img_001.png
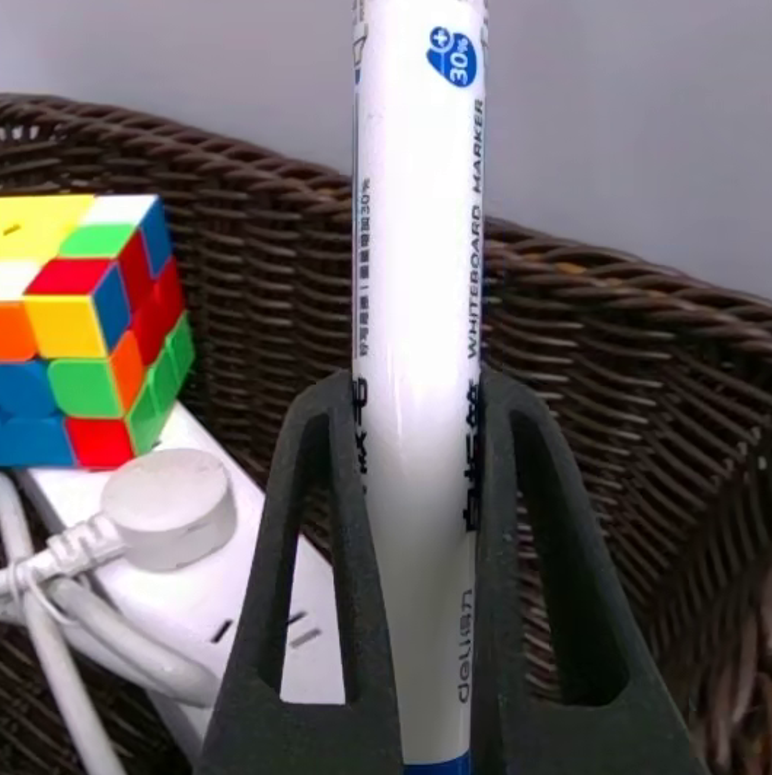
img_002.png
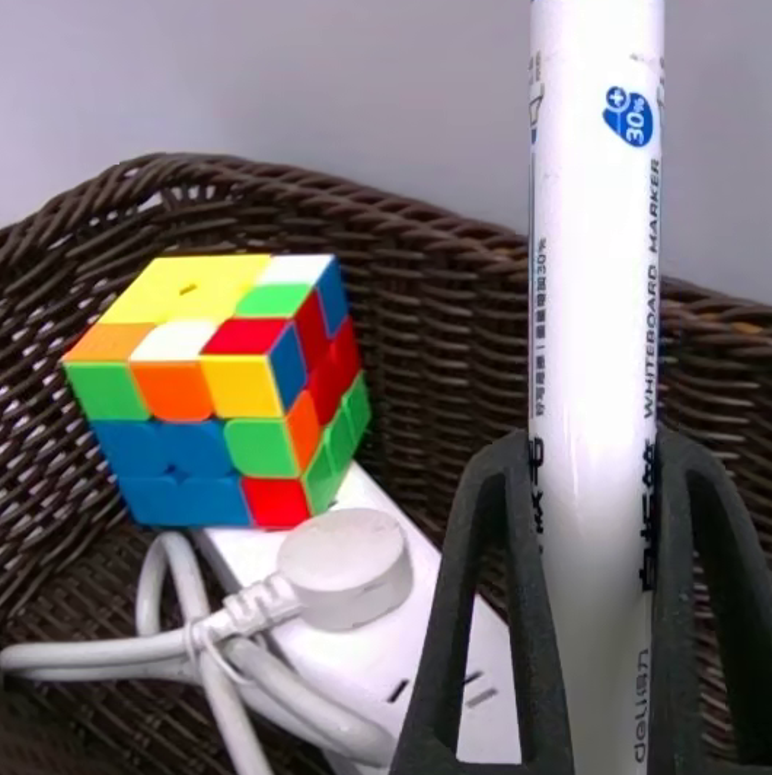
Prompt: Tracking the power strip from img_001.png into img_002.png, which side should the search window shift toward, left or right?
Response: Right.

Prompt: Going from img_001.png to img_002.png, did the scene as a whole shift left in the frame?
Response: No.

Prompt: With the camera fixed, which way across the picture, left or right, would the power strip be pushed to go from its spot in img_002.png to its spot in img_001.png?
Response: Left.

